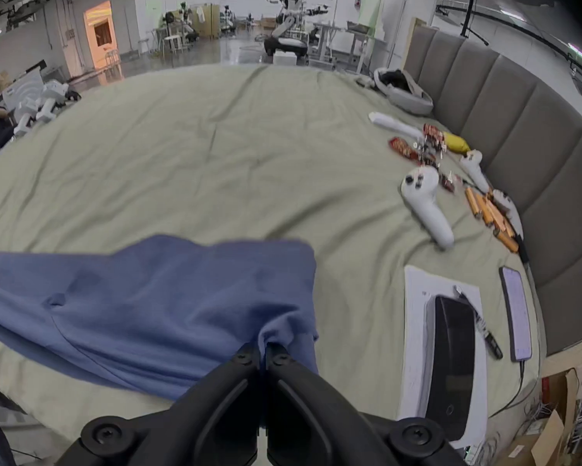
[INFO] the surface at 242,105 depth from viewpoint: 430 mm.
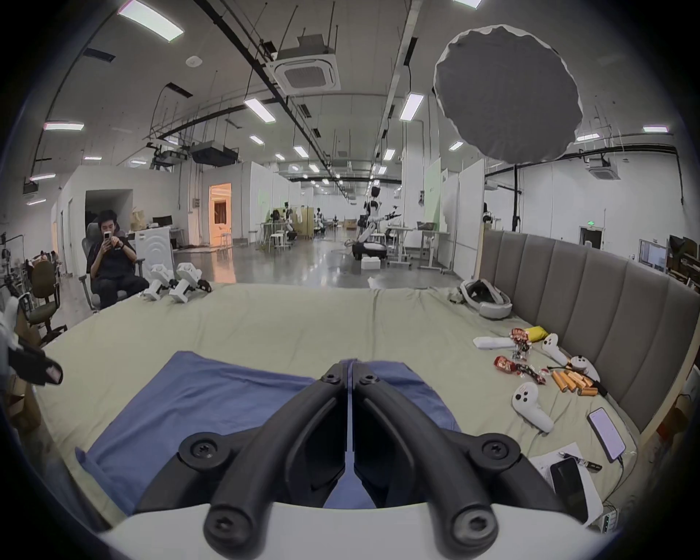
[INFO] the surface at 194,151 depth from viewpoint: 4421 mm.
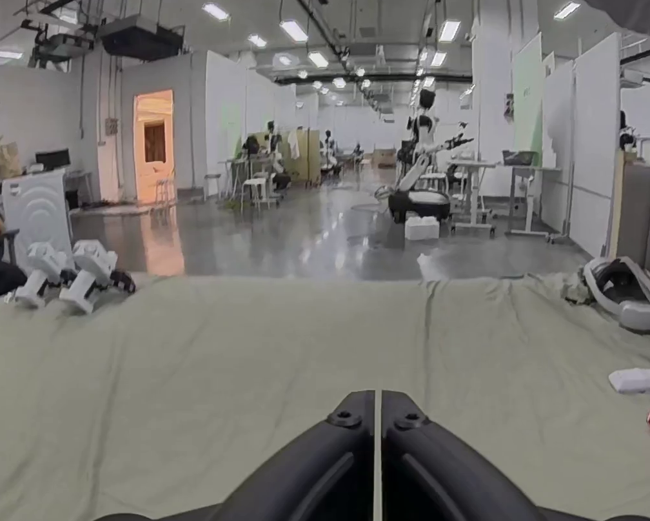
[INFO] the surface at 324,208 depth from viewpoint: 5327 mm.
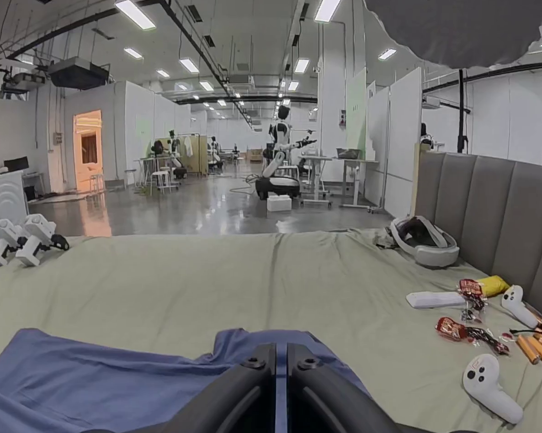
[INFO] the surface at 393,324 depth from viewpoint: 441 mm.
